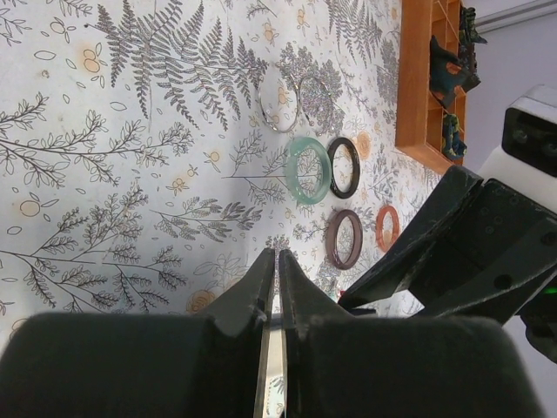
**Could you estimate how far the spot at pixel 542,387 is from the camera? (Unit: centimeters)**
68.1

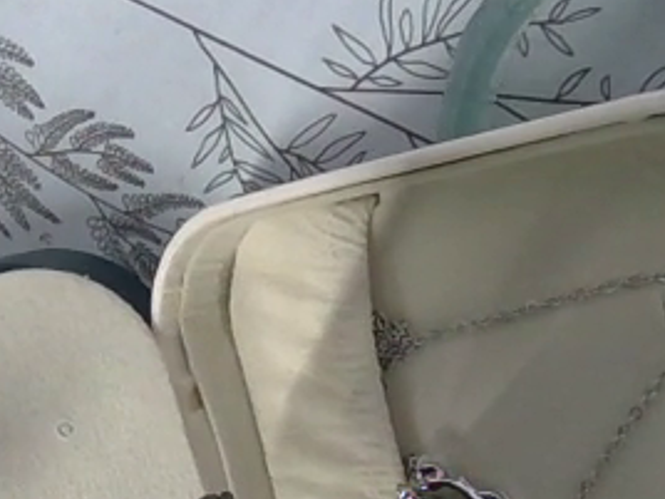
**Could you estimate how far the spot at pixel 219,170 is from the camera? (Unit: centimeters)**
17.8

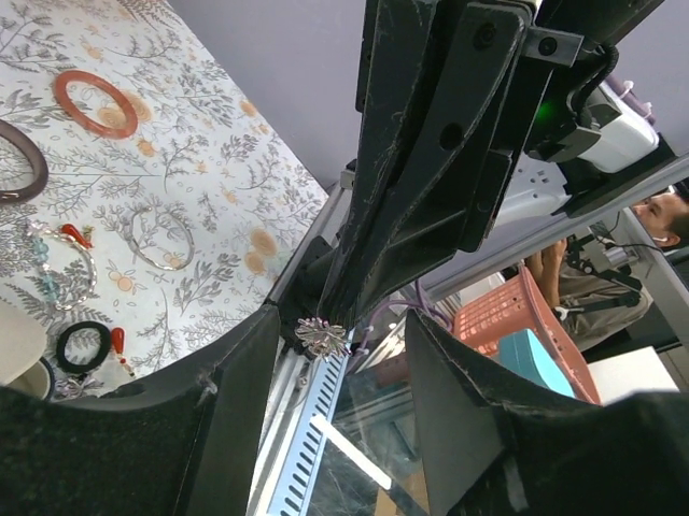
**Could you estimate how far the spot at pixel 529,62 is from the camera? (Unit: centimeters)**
15.5

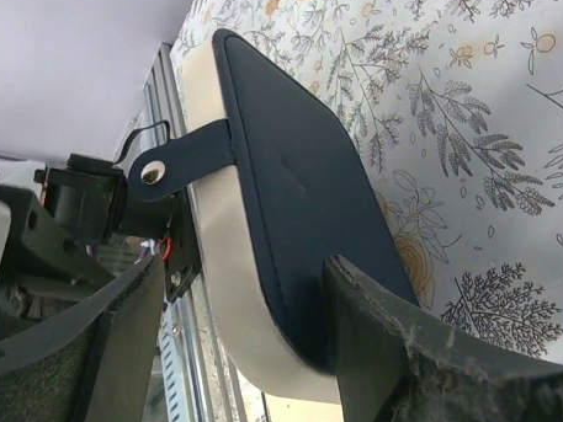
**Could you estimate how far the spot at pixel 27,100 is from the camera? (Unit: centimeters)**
71.0

